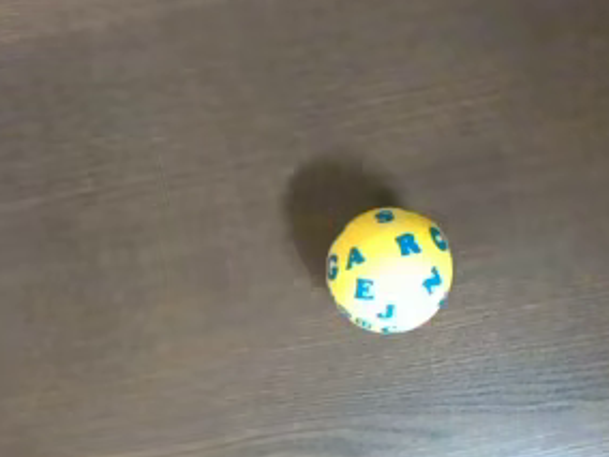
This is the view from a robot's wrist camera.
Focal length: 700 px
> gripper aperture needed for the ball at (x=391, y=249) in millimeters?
63
